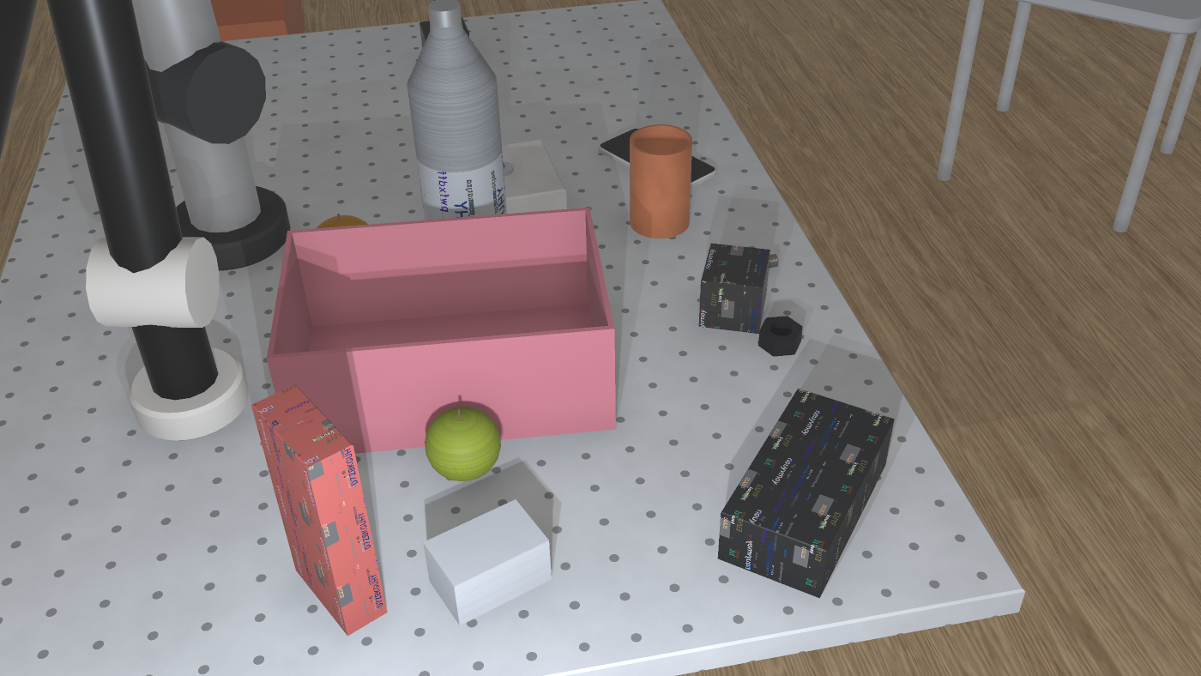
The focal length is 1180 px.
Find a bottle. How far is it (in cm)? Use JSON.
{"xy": [455, 122], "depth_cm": 114.5}
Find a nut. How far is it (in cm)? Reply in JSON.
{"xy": [780, 335], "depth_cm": 118.1}
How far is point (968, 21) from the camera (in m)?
2.373
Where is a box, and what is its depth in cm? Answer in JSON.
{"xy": [733, 288], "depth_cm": 118.8}
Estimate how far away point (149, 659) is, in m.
0.914
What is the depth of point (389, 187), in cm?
145.6
